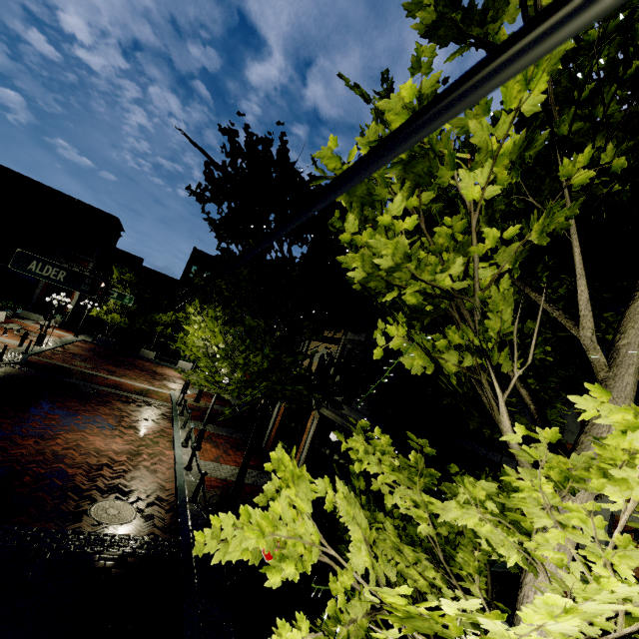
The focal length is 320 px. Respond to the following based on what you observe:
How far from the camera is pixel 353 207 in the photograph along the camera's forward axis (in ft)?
9.92

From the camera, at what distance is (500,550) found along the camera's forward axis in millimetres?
1907

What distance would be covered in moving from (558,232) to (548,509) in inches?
57.5

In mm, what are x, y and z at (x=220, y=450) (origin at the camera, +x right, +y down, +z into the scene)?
(-4229, 5589, 13602)

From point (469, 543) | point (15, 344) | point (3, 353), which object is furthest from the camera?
point (15, 344)

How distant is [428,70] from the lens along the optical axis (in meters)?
1.64

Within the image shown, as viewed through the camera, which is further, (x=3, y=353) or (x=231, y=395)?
(x=3, y=353)

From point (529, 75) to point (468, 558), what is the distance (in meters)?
2.62

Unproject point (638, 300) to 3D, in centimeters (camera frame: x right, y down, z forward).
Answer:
(245, -15, 246)

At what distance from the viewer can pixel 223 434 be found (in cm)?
1589

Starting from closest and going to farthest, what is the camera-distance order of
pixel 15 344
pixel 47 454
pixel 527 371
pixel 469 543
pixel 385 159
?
pixel 385 159
pixel 469 543
pixel 527 371
pixel 47 454
pixel 15 344

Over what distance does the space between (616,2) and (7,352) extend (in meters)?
23.4

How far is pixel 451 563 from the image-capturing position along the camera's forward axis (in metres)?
3.64

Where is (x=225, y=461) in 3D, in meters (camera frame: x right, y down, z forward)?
(-3.72, 5.62, 12.61)

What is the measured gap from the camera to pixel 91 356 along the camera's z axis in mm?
23391

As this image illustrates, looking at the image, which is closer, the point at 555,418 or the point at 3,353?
the point at 555,418

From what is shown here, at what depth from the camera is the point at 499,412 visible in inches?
96.7

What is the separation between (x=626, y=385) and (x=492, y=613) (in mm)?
2198

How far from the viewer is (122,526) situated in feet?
23.6

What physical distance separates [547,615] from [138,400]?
19191 mm

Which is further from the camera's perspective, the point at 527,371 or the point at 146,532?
the point at 146,532

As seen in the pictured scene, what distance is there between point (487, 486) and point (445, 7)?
2647 millimetres

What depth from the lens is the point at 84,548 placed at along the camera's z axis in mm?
6199
